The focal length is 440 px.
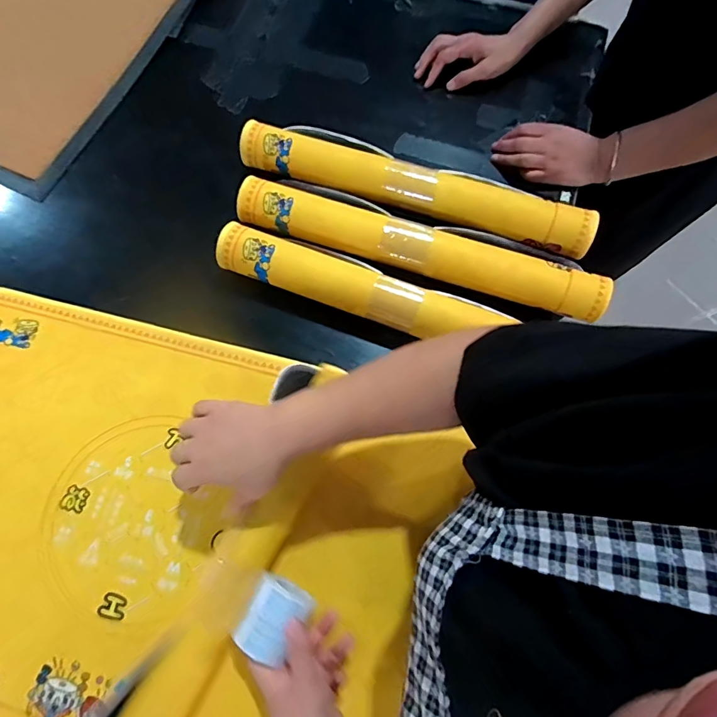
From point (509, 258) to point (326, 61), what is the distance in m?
0.461

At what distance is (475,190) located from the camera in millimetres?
589

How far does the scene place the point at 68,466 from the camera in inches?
21.10

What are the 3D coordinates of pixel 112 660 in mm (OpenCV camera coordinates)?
(-267, 328, 479)

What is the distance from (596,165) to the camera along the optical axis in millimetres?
623

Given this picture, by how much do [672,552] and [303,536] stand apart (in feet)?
1.348

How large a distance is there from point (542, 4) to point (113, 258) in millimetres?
722

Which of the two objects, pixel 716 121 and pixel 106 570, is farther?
pixel 716 121

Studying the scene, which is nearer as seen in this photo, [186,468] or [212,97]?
[186,468]

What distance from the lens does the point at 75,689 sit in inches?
18.54

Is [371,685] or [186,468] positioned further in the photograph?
[371,685]

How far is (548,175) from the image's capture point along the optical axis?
2.061 feet

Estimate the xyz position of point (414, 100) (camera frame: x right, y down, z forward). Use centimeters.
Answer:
(8.9, -41.1, 70.4)

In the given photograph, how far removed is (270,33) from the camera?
2.409 ft

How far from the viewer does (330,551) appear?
20.48 inches

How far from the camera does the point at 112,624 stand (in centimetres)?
48.7

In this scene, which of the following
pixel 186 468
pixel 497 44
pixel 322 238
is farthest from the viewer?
pixel 497 44

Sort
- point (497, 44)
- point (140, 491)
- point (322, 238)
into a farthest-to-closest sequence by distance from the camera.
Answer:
1. point (497, 44)
2. point (322, 238)
3. point (140, 491)

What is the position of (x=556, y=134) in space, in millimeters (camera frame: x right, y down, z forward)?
(277, -312, 617)

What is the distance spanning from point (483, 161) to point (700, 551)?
2.035 feet

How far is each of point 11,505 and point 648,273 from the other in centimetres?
184.4

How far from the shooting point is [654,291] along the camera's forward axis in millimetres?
1531

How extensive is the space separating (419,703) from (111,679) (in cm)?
37.5
